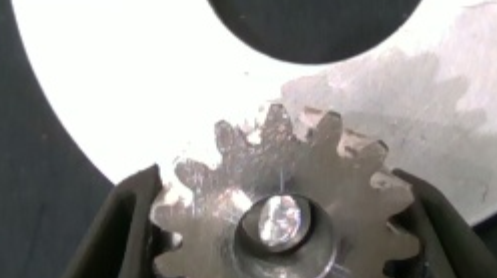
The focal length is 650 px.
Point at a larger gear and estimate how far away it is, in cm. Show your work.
Location: (279, 221)
Endpoints: (157, 271), (412, 194)
Span in the image = √((412 - 157)² + (271 - 194)²) = 266 px
Real span ≈ 4.1 cm
Depth = focal length × real span / span in the image = 650 × 4.1 / 266 = 10.0 cm
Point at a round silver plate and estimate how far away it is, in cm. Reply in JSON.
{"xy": [483, 91], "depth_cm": 13.8}
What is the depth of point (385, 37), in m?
0.142
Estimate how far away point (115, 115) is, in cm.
15.0
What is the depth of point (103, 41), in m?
0.147
